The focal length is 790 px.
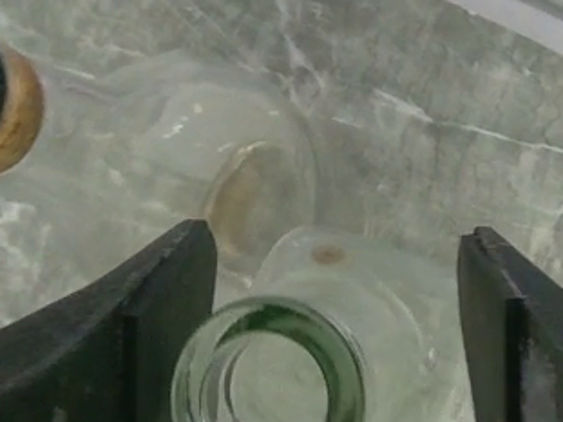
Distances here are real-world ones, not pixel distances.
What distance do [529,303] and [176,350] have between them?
0.06 meters

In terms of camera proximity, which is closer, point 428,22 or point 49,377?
point 49,377

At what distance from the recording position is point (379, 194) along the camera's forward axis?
0.38 m

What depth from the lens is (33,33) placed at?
0.44m

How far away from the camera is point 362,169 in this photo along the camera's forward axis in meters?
0.38

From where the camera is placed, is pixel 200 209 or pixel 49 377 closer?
pixel 49 377

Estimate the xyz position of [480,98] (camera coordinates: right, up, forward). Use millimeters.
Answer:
(97, 54, 370)

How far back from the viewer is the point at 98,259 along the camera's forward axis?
0.42 metres

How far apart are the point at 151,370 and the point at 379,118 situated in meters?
0.28

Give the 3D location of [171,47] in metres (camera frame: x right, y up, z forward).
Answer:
(-0.058, 0.087, 0.419)

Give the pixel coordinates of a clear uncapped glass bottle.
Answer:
(274,399)

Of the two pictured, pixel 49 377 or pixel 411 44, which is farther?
pixel 411 44

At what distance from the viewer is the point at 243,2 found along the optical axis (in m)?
0.41

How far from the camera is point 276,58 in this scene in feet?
1.32

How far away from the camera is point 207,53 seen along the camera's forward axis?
41.3cm

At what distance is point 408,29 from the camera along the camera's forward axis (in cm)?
38.4

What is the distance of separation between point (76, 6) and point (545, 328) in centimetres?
39.7

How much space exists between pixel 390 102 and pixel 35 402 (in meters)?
0.32
